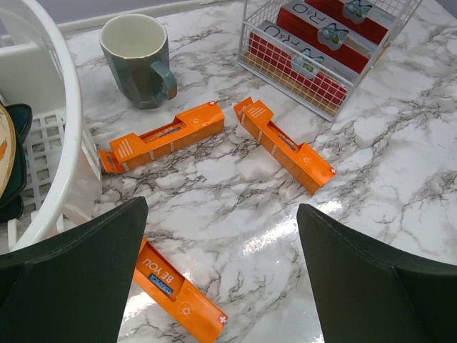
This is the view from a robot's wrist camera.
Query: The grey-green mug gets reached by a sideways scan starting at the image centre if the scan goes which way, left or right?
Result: left
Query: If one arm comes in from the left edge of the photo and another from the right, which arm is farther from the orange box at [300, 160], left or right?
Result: left
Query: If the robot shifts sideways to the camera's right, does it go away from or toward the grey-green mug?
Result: away from
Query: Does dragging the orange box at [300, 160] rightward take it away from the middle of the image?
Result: yes
